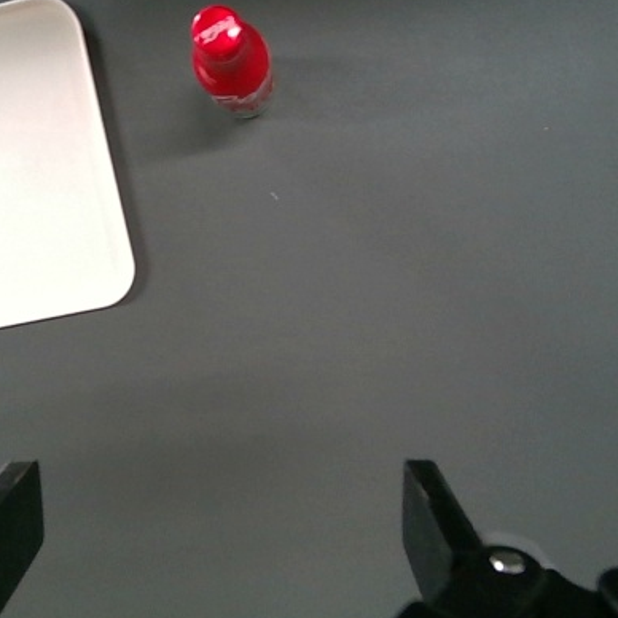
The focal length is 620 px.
To be level with the bottle, the gripper must still advance 22 centimeters.
To line up on the bottle, the camera view shows the gripper should go up.
